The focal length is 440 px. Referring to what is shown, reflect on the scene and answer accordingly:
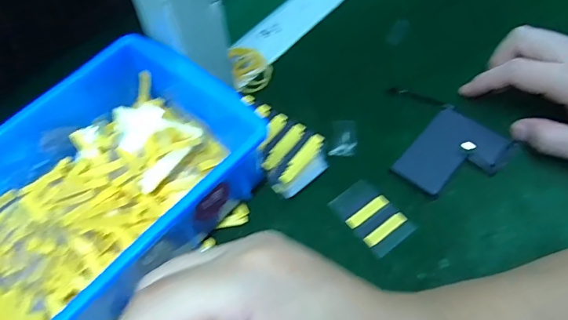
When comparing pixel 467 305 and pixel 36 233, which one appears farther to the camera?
pixel 36 233

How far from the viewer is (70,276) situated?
0.254 metres

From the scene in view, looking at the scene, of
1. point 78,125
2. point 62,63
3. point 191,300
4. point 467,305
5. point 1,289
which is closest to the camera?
point 191,300

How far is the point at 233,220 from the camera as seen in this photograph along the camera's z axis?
299 mm

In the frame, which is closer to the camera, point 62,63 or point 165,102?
point 165,102

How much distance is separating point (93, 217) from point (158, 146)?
65 mm

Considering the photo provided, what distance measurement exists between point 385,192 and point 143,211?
162 mm

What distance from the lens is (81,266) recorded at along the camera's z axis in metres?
0.259

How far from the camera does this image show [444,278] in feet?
0.887

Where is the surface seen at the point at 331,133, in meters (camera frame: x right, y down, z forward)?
(0.036, -0.020, 0.338)

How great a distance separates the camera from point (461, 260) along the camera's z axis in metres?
0.275

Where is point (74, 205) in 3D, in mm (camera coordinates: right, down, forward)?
(-132, 28, 278)

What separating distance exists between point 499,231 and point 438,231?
0.039 m

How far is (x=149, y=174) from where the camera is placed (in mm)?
286

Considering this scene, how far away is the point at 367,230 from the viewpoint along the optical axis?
0.290 meters

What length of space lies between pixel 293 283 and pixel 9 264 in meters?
0.210

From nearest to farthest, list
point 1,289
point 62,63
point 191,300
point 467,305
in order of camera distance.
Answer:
point 191,300, point 467,305, point 1,289, point 62,63

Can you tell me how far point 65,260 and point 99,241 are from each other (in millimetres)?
20

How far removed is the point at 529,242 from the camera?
282mm

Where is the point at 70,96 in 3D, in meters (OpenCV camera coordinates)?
(-0.145, -0.043, 0.297)

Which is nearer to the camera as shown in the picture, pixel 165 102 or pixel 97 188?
pixel 97 188

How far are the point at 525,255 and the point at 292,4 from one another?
31.1 centimetres

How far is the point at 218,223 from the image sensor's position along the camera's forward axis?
0.299 m
